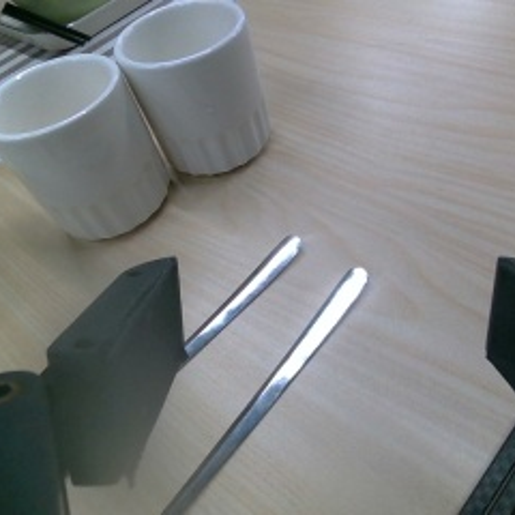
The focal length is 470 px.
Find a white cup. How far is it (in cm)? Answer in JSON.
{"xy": [217, 106], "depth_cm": 21.7}
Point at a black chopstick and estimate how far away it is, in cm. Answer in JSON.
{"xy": [74, 37], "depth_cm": 36.3}
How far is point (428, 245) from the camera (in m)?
0.200
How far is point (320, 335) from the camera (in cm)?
18.2
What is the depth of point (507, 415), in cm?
15.2
